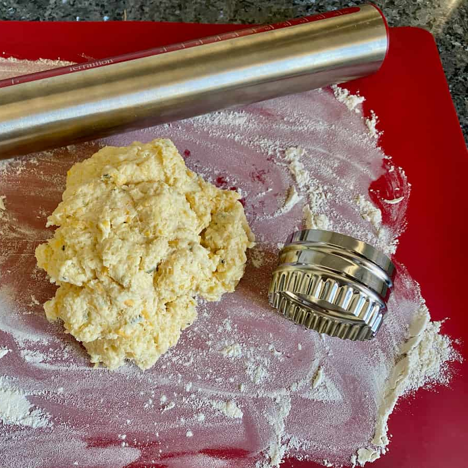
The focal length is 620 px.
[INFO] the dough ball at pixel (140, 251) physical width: 0.121 meters
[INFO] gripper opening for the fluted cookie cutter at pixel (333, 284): 0.064 meters
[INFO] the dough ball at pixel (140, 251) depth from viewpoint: 0.332 meters
